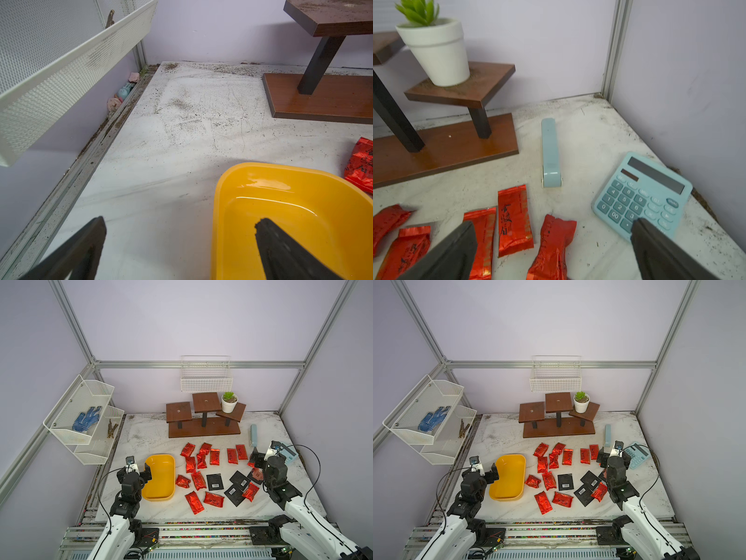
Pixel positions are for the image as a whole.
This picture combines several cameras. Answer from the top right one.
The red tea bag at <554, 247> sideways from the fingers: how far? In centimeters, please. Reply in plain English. 0.2 centimeters right.
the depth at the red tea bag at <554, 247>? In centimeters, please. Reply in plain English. Maybe 22.9 centimeters.
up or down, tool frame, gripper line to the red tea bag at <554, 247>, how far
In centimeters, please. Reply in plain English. Offset is 14.6 centimeters down.
